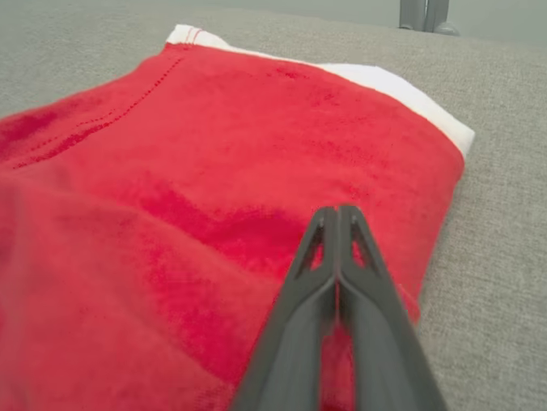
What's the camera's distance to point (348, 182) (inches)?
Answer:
5.3
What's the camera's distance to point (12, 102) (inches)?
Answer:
10.9
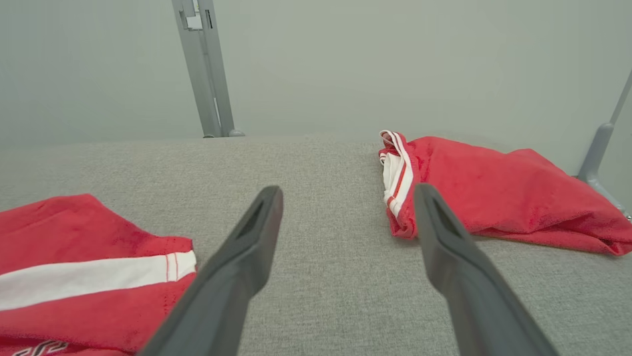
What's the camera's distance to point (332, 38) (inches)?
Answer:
24.8
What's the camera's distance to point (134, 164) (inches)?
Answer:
15.1
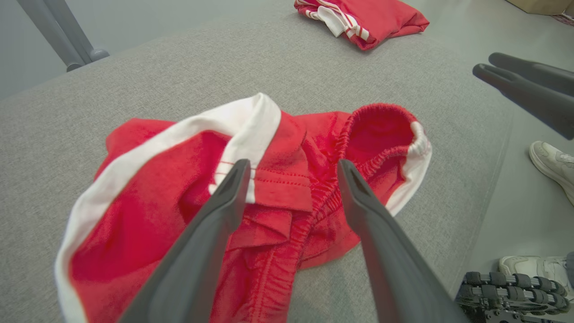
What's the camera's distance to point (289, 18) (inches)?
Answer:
13.6
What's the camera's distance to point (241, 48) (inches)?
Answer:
11.1
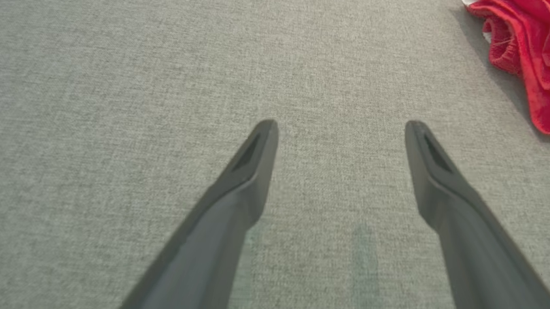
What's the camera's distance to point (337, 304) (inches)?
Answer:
4.8
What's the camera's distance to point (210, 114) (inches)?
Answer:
6.1
